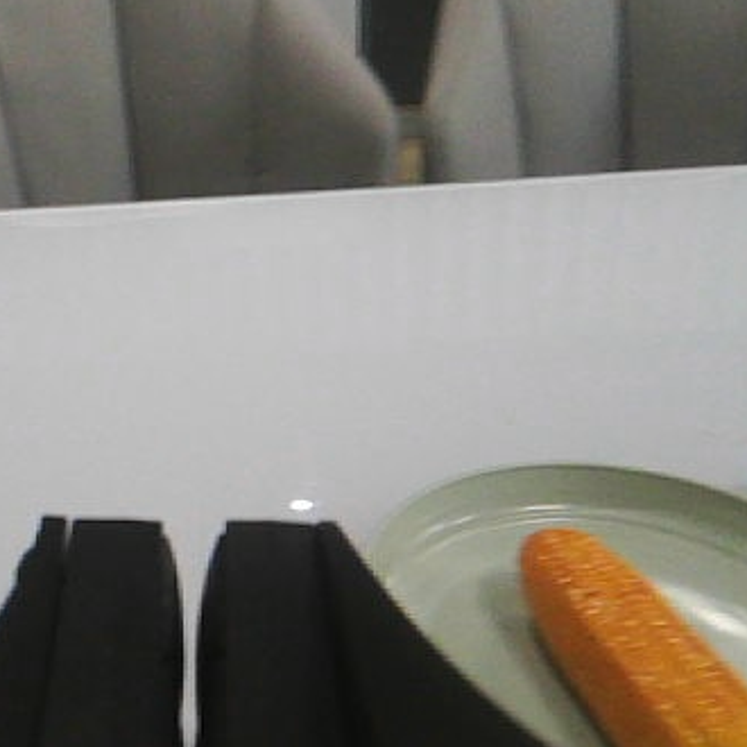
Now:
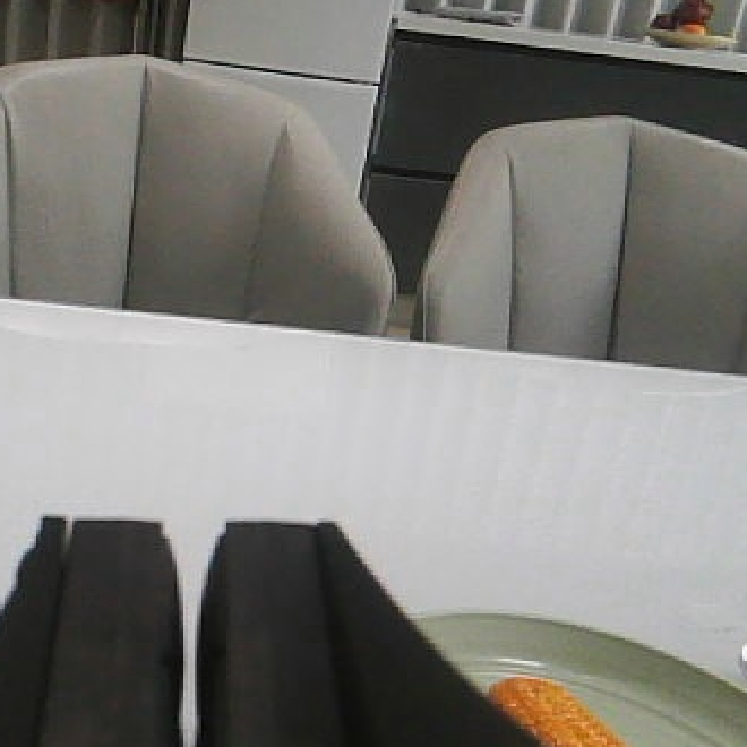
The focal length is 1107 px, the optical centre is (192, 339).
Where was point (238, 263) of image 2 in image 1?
[240, 126]
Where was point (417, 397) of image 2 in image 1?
[432, 245]
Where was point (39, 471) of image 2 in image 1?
[77, 389]
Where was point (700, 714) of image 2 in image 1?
[724, 532]
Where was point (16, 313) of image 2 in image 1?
[30, 223]
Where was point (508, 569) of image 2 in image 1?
[534, 412]
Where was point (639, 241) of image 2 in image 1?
[642, 31]
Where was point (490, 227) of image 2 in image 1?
[487, 45]
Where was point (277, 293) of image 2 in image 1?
[282, 150]
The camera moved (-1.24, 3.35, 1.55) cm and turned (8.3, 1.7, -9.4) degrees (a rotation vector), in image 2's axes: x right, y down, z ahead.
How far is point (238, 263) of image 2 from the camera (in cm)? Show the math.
Match in image 1: (240, 126)
Lens distortion: small
Corrected for the turn = (240, 126) rotated by (-8.3, -1.7, 9.4) degrees = (227, 296)
Shift in y = 296 − 263 = 33 px
Pixels from centre = 296 − 339 = -43 px
Depth = (focal length × move down − pixels from centre × move ahead) / shift = (1107 × 3.35 − (-43) × 1.55) / 33 = (3708.45 − (-66.65)) / 33 = 3775.1 / 33 = 114.4 cm
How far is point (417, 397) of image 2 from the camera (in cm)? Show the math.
Match in image 1: (432, 245)
Lens distortion: small
Corrected for the turn = (432, 245) rotated by (-8.3, -1.7, 9.4) degrees = (397, 443)
Shift in y = 443 − 397 = 46 px
Pixels from centre = 443 − 339 = 104 px
Depth = (focal length × move down − pixels from centre × move ahead) / shift = (1107 × 3.35 − 104 × 1.55) / 46 = (3708.45 − 161.2) / 46 = 3547.25 / 46 = 77.1 cm
